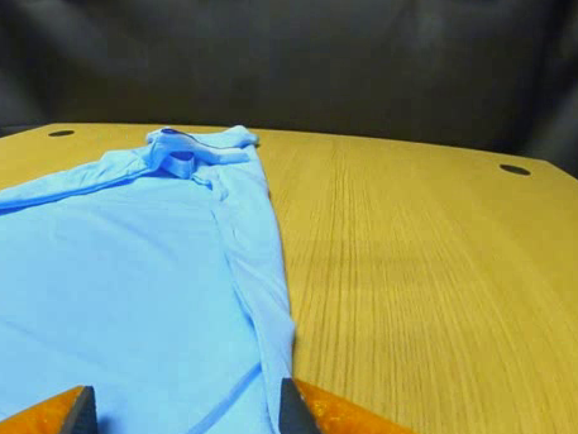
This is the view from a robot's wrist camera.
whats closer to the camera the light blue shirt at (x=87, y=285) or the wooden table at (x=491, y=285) the light blue shirt
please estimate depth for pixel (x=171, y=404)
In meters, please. 0.153 m
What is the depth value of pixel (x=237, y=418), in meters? 0.150 m
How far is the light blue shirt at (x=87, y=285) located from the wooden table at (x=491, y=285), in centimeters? 28.2 cm
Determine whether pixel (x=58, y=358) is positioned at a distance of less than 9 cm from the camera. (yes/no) no
